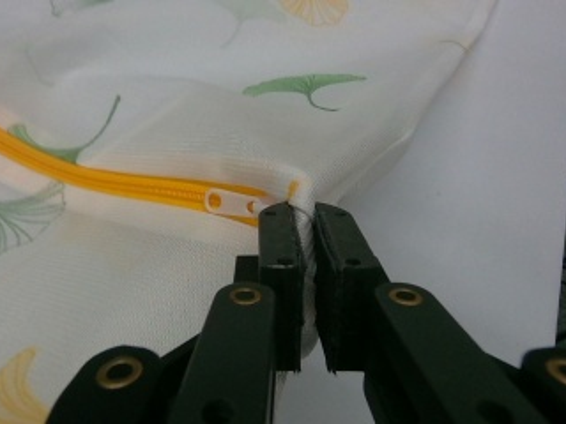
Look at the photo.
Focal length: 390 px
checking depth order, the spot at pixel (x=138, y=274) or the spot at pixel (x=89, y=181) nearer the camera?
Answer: The spot at pixel (x=138, y=274).
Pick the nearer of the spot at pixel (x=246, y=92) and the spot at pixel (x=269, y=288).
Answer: The spot at pixel (x=269, y=288).
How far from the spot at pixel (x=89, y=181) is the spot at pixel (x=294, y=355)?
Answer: 11.3 centimeters.
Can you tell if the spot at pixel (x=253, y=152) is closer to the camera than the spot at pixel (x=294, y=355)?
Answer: No.
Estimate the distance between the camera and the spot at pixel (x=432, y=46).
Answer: 24.0 centimeters.
